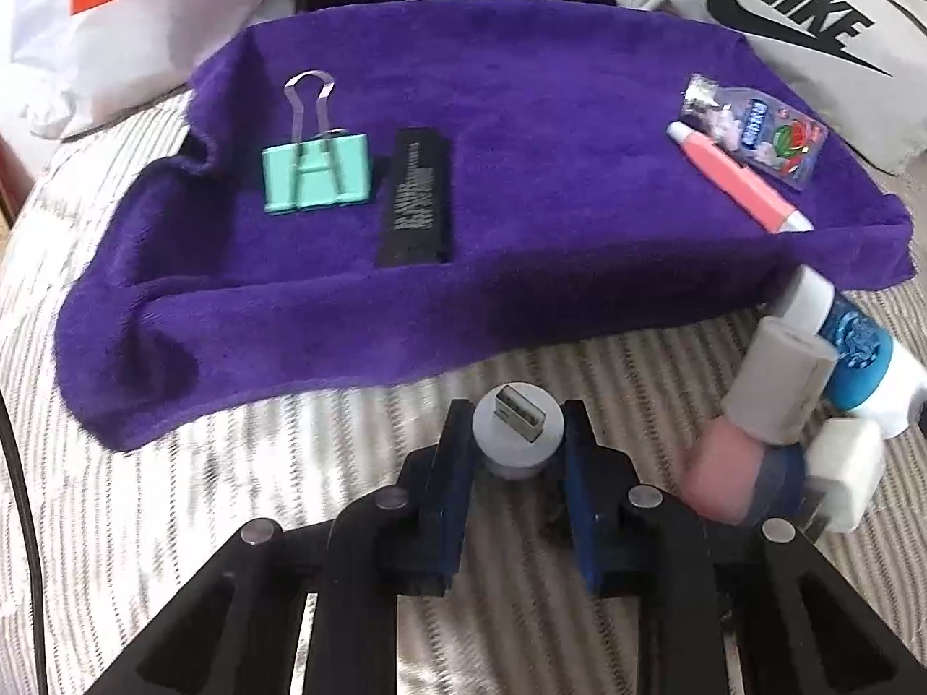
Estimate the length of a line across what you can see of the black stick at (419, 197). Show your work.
Physical size ≈ 2.2 cm
Opposite edges: (386, 197), (448, 197)
Apparent size = 448 − 386 = 62 px
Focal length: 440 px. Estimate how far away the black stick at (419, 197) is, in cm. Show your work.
Distance = focal length × physical size ÷ apparent size = 440 × 2.2 ÷ 62 = 15.6 cm
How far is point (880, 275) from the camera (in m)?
0.17
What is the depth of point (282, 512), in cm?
10.6
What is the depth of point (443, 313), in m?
0.12
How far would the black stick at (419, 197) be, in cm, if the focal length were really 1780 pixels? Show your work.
Distance = focal length × physical size ÷ apparent size = 1780 × 2.2 ÷ 62 = 63.2 cm
